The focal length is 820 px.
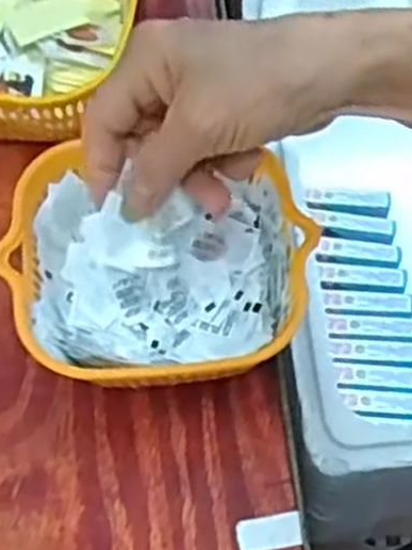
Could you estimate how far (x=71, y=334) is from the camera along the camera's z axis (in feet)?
1.373

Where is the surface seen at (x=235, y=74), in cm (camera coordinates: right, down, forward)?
(1.3, -8.0, 35.1)

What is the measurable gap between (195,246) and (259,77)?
0.371 feet

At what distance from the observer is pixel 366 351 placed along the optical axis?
67.5 cm

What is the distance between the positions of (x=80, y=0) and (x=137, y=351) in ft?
0.744

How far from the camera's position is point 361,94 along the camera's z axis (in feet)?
1.162

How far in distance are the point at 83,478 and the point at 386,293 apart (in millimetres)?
382

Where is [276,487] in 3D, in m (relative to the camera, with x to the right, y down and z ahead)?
(0.035, 0.107, 0.400)

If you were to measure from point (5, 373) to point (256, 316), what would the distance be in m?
0.137

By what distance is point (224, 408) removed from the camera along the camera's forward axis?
42.3 centimetres

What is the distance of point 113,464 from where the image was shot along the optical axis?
0.412 meters

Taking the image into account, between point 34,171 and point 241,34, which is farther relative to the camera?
point 34,171

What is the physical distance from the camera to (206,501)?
398 millimetres

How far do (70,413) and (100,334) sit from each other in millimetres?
46

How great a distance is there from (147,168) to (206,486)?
0.155m

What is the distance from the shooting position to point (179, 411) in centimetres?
42.3

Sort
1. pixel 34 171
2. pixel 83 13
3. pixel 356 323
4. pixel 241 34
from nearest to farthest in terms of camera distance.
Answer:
pixel 241 34
pixel 34 171
pixel 83 13
pixel 356 323

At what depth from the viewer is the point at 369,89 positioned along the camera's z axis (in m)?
0.352

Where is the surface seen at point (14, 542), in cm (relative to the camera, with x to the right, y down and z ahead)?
(-9.3, 13.0, 39.3)

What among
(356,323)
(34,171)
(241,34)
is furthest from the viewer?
(356,323)

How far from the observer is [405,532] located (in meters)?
0.680
